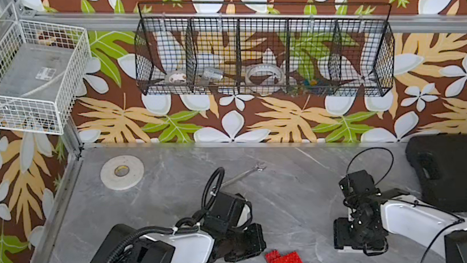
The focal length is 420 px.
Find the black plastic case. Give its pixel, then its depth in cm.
(455, 172), 109.6 cm
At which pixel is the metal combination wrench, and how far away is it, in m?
(257, 168), 1.186 m
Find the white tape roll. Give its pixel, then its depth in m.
(120, 172), 1.157 m
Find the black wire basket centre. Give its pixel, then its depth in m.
(240, 48), 0.986 m
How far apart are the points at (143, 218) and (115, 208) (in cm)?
8.6
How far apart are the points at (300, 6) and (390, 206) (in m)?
0.511
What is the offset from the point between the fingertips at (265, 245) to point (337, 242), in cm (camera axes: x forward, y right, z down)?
-8.6, 15.4, -1.8
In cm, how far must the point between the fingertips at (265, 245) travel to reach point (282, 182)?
21.7
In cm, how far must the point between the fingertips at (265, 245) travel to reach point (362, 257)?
23.2
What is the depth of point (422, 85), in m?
1.109
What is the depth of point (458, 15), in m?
0.951
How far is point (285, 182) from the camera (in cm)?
115.0
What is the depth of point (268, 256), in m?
0.983
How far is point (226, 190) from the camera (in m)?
1.125
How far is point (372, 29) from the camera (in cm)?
93.9
